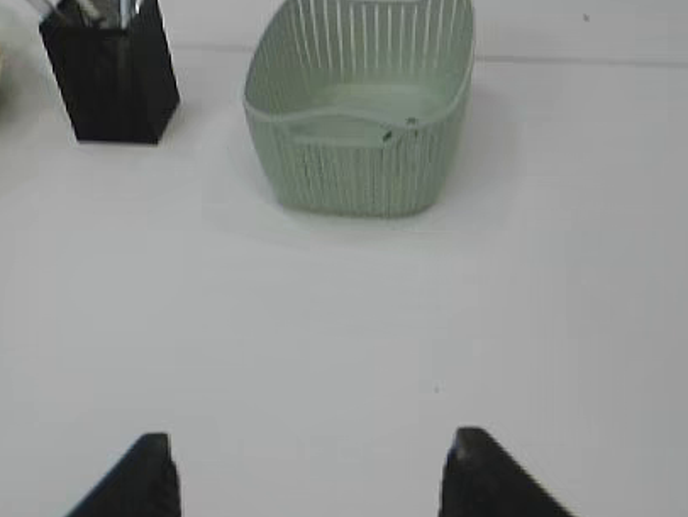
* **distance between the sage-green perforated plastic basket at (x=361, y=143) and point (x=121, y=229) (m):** 0.196
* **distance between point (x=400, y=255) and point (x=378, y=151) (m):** 0.075
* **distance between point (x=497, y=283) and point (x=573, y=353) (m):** 0.071
